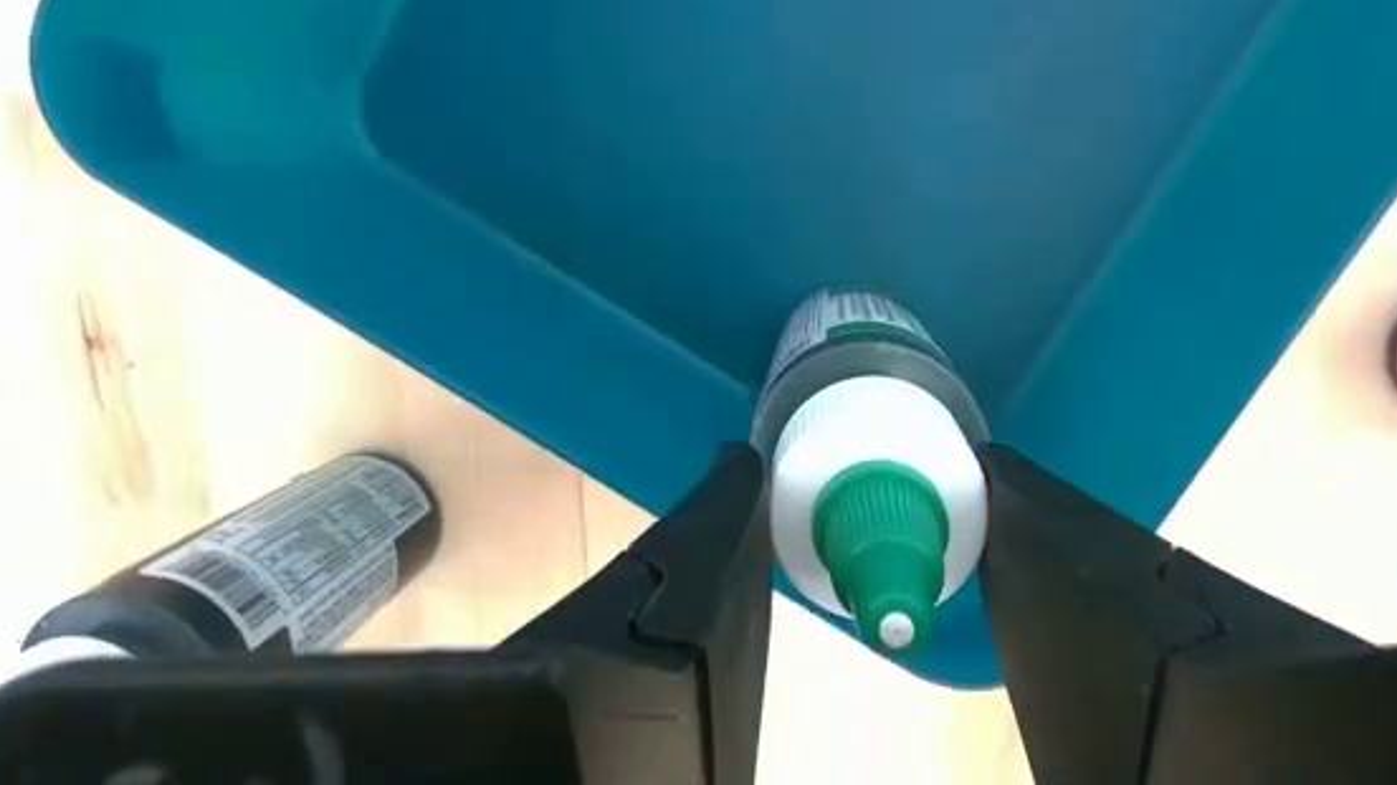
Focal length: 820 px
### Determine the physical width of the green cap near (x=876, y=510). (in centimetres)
About 1.4 centimetres across.

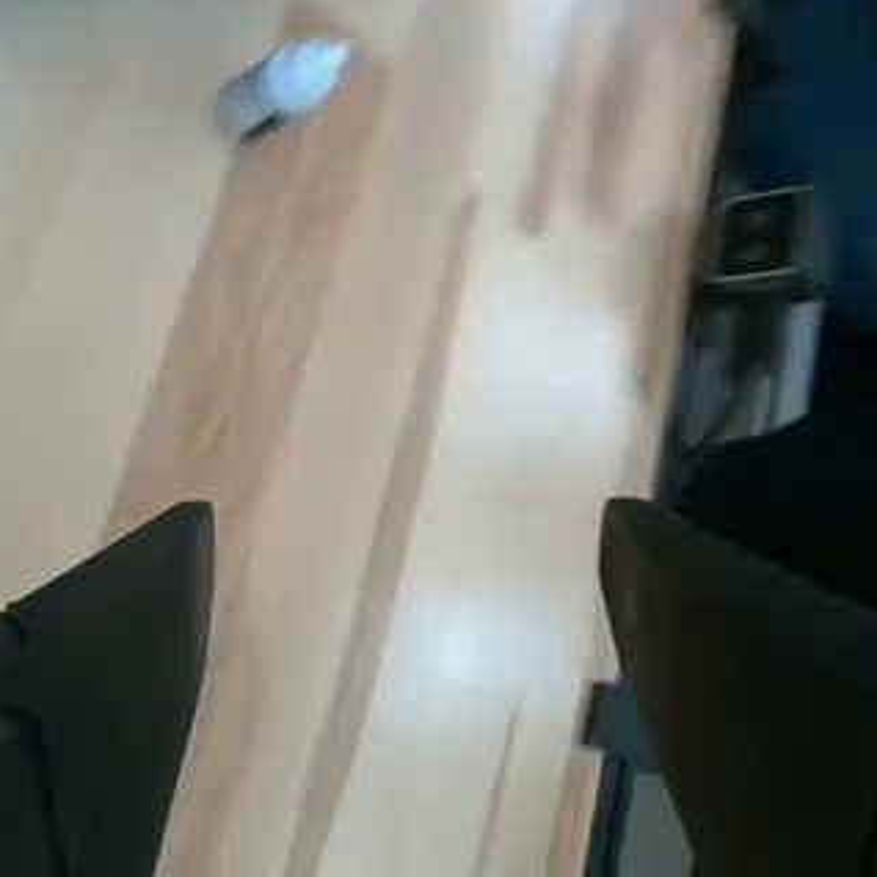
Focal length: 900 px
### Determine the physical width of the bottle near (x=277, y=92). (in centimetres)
About 1.8 centimetres across.

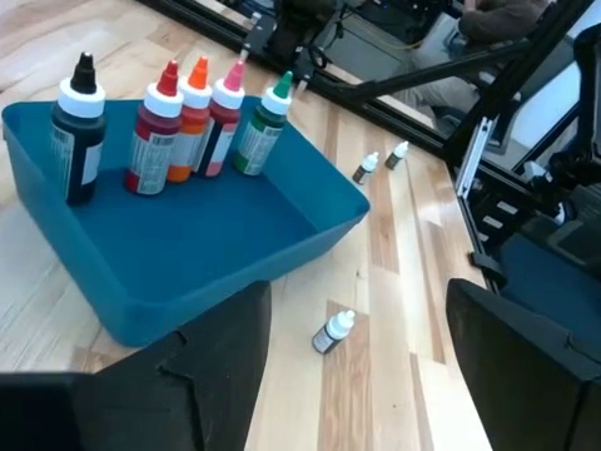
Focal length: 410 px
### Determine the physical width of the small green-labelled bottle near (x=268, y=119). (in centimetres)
About 3.1 centimetres across.

